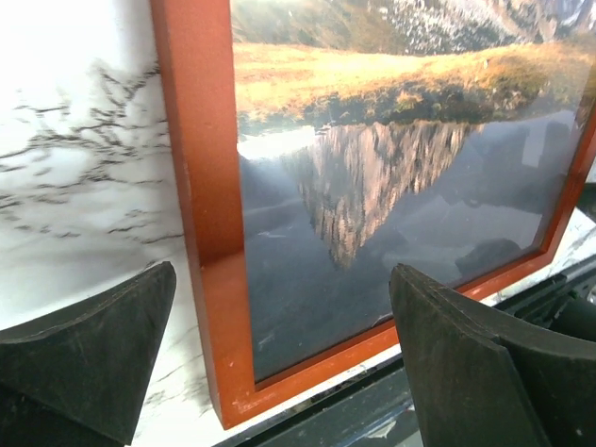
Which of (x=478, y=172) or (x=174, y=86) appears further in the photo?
(x=478, y=172)

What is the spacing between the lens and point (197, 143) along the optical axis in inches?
5.08

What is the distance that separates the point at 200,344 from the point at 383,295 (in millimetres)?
117

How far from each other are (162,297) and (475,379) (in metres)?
0.105

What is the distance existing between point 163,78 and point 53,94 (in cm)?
3.4

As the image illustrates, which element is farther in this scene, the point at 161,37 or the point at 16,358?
the point at 161,37

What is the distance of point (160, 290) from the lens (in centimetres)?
13.5

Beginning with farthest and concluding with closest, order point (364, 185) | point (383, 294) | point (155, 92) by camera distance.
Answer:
1. point (383, 294)
2. point (364, 185)
3. point (155, 92)

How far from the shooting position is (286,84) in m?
0.143

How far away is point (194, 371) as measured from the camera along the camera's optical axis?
198 mm

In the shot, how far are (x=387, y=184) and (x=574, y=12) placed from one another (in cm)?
16.3

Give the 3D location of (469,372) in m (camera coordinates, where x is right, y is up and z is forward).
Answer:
(0.039, -0.034, 0.082)

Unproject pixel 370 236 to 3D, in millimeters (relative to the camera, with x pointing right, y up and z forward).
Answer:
(41, -7, 208)

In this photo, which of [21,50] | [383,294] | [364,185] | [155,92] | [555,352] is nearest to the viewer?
[555,352]

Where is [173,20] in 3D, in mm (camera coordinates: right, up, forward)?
(-37, 61, 110)

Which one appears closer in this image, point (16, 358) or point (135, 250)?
point (16, 358)

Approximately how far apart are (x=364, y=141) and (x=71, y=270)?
0.137 m

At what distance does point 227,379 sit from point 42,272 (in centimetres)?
9.8

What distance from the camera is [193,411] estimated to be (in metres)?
0.211

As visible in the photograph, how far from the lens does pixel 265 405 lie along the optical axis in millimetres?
211

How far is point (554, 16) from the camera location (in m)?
0.214

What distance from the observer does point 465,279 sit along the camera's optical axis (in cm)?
28.7

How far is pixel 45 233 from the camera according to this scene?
0.133 m
